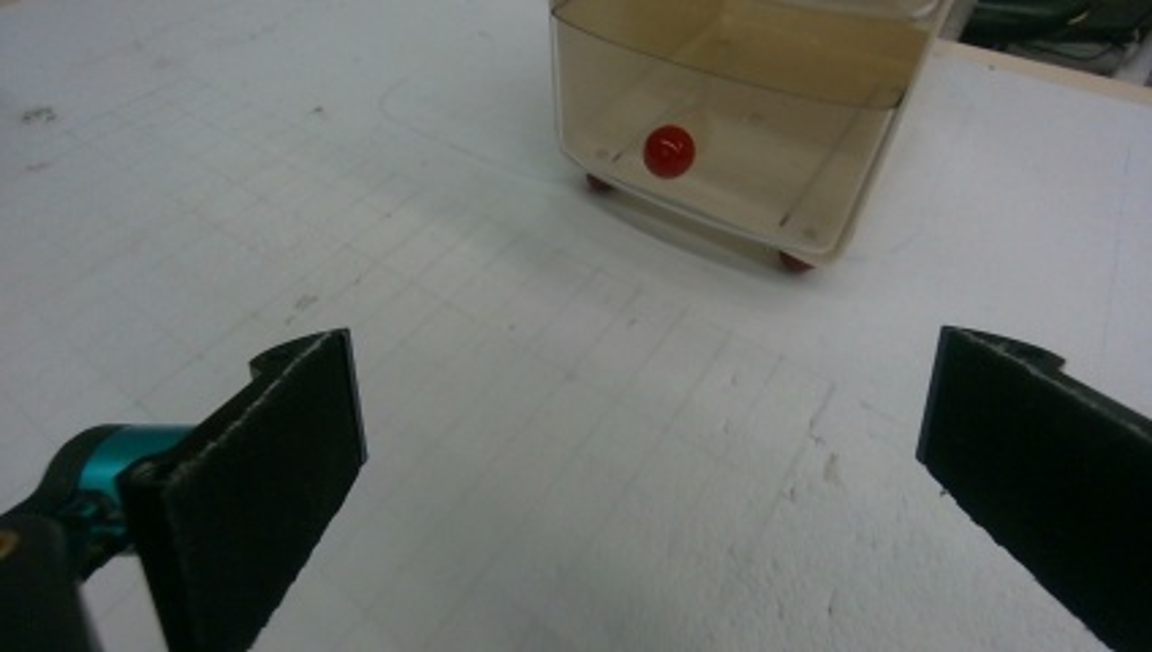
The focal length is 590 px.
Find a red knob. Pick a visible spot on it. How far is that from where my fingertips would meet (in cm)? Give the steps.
Where the fingertips would meet: pixel (621, 360), depth ≈ 11.2 cm
Red knob: pixel (667, 150), depth ≈ 19.3 cm
Ahead = object depth − fingertip depth = 19.3 − 11.2 = 8.1 cm
Right of the fingertips ≈ 2.1 cm
Down from the fingertips ≈ -6.4 cm
Distance = √(ahead² + right² + down²) = √(8.1² + 2.1² + (-6.4)²) = 10.5 cm
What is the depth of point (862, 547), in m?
0.165
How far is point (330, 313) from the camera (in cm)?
22.5
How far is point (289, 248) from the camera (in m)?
0.250
